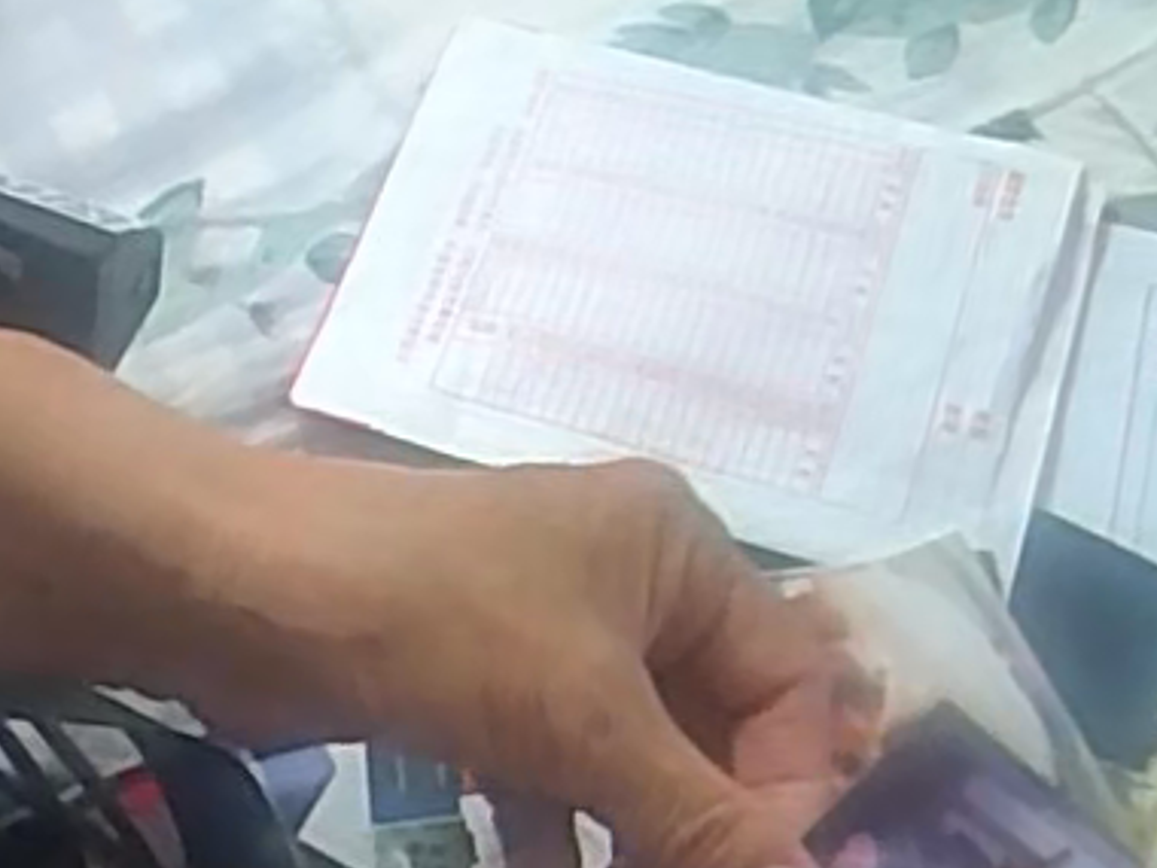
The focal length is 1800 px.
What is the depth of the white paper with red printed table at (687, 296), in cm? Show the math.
Edges: (367, 218), (1058, 394)
Physical span ≈ 19.4 cm
Apparent span = sqrt((1058 - 367)^2 + (394 - 218)^2) = 713 px
Distance = focal length * physical span / apparent span = 1800 * 19.4 / 713 = 49.0 cm
